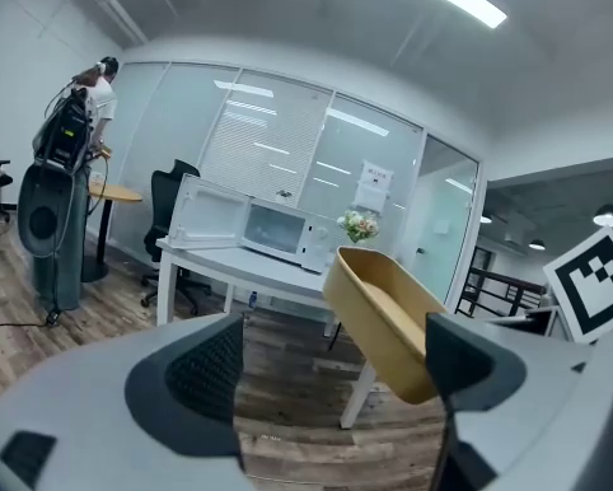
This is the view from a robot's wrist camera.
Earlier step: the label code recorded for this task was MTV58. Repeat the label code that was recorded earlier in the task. The label code recorded earlier was MTV58.
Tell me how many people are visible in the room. There is one person visible.
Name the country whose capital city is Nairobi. Nairobi is the capital city of Kenya.
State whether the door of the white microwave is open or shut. Open
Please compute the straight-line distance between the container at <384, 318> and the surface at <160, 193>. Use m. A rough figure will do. around 1.8 m
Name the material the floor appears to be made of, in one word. Wood
